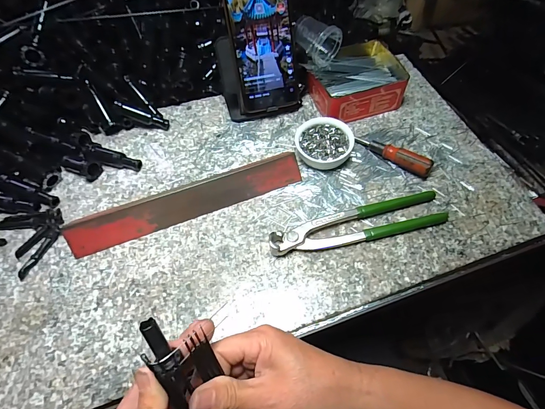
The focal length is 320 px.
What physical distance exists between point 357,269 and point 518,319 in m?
0.609

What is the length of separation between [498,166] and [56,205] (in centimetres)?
54.4

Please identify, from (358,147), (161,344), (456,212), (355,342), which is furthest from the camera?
(355,342)

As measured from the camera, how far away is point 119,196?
0.400 meters

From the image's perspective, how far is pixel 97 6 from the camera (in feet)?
1.432

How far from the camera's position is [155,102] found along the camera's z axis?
1.549 ft

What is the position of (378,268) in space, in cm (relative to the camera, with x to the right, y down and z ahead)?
(11.2, 6.8, 32.7)

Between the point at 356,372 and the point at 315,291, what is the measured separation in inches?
3.72

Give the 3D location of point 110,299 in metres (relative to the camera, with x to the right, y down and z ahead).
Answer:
(-0.160, 0.095, 0.333)

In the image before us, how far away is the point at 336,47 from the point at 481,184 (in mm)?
266

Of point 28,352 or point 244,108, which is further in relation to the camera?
point 244,108

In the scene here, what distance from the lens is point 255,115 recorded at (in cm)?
45.4

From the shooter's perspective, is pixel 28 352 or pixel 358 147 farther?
pixel 358 147

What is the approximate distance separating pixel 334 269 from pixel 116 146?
329 millimetres

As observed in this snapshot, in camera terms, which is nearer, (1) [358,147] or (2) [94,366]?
(2) [94,366]

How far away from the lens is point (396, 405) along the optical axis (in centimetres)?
22.6

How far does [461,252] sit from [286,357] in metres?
0.226

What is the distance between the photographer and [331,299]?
12.32 inches

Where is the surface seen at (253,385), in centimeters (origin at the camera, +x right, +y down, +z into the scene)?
(-1.3, 12.9, 22.8)

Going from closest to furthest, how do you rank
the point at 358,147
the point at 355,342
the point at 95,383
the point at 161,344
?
1. the point at 161,344
2. the point at 95,383
3. the point at 358,147
4. the point at 355,342

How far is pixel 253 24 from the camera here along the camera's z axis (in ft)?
1.258

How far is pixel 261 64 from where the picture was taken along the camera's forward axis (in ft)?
1.339

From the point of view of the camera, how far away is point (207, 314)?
1.037ft
